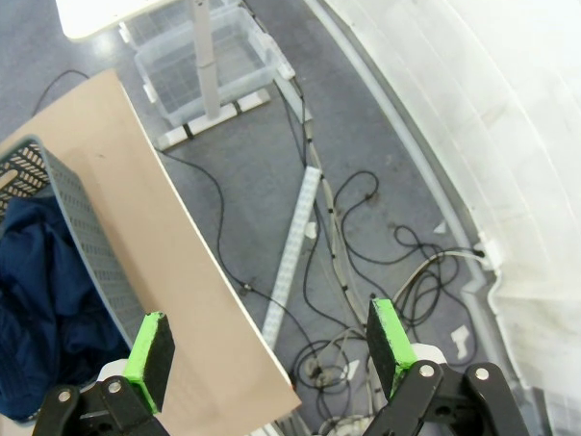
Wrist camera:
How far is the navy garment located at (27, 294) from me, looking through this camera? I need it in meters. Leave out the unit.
0.30

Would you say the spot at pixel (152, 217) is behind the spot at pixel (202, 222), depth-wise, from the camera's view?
no

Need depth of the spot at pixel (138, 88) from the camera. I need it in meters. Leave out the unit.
1.40

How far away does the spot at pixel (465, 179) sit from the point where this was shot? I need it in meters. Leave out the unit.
1.33

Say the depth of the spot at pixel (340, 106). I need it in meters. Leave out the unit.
1.49

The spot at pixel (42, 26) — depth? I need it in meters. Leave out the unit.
1.39

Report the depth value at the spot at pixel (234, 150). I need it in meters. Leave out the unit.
1.40

